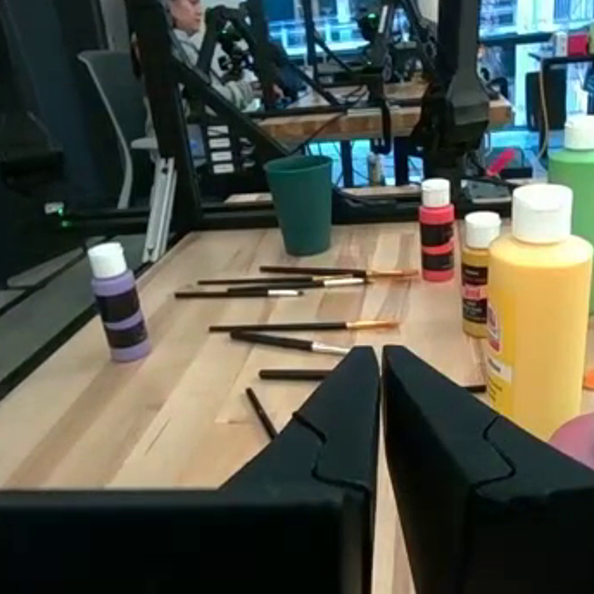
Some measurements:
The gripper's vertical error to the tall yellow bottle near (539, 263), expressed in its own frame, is 27 millimetres down.
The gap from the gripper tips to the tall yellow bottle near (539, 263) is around 173 millimetres.
